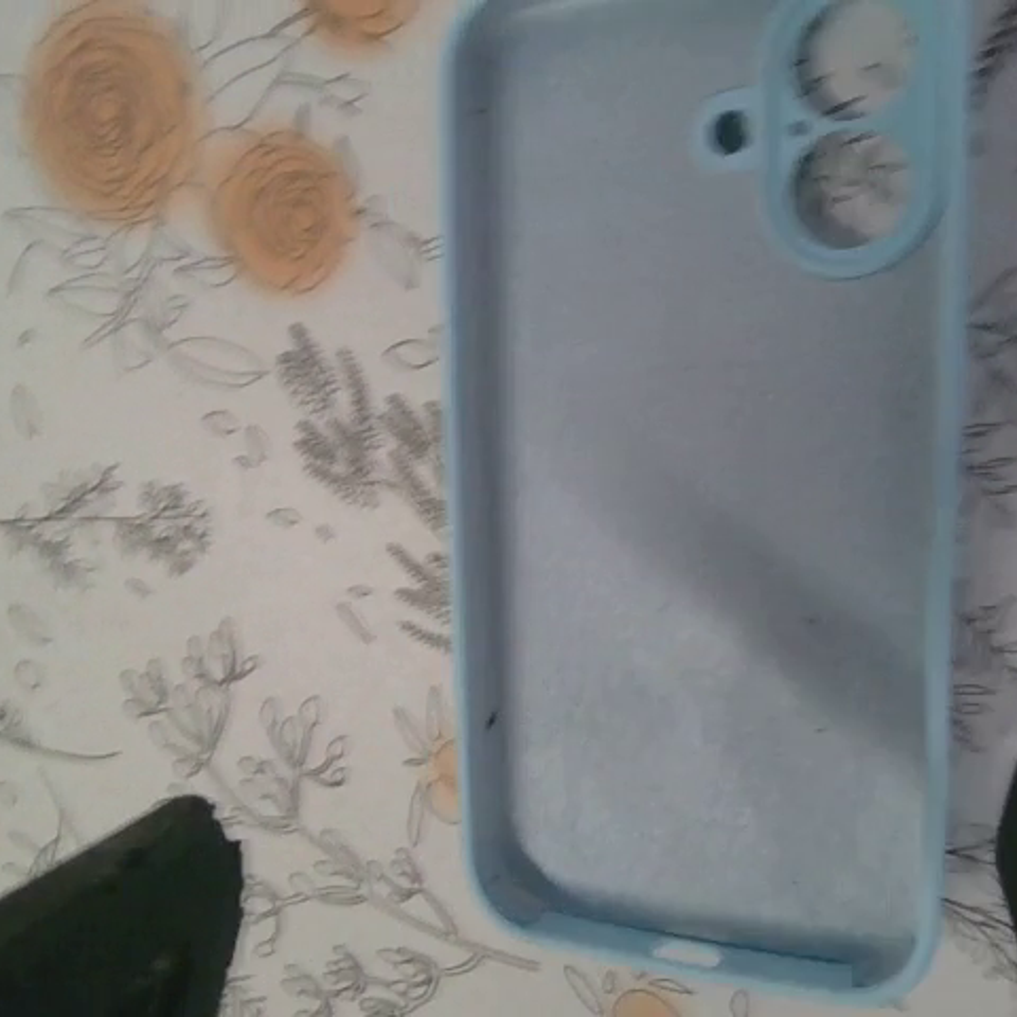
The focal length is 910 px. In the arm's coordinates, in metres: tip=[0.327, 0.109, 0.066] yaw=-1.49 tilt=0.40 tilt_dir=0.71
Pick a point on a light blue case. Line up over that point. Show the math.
Light blue case: at (704, 359)
Going straight down, the gripper lands at: (726, 678)
Gap right in the picture ≈ -0.003 m
Gap up in the picture ≈ 0.052 m
Picture right, in the arm's axes = (cos(yaw), sin(yaw)) = (cos(-1.49), sin(-1.49)) = (0.081, -0.997)
Picture up, in the arm's axes = (-sin(yaw), cos(yaw)) = (0.997, 0.081)
Move = gap right × picture right + gap up × picture up = -0.003 × (0.081, -0.997) + 0.052 × (0.997, 0.081) = (0.052, 0.007) m
New position = tip + move = (0.327, 0.109) + (0.052, 0.007) = (0.379, 0.116) m
Distance to move = √(0.052² + 0.007²) = 0.052 m
Lined up before the move (within 0.02 m)? 0.052 ≥ 0.02, so no
